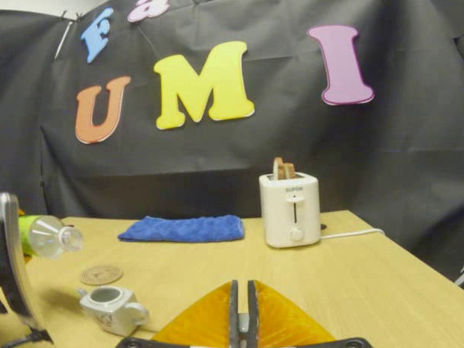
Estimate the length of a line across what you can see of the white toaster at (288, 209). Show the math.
True span: about 12.5 cm
Endpoints: (261, 211), (319, 208)
Apparent span = sqrt((319 - 261)^2 + (211 - 208)^2) = 58 px
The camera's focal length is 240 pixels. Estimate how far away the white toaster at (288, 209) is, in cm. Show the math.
Distance = focal length * true span / apparent span = 240 * 12.5 / 58 = 51.7 cm
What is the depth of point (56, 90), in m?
0.921
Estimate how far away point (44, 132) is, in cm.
89.3
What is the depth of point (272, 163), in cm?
72.8
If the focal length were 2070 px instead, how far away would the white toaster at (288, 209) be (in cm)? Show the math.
Distance = focal length * true span / apparent span = 2070 * 12.5 / 58 = 446.1 cm
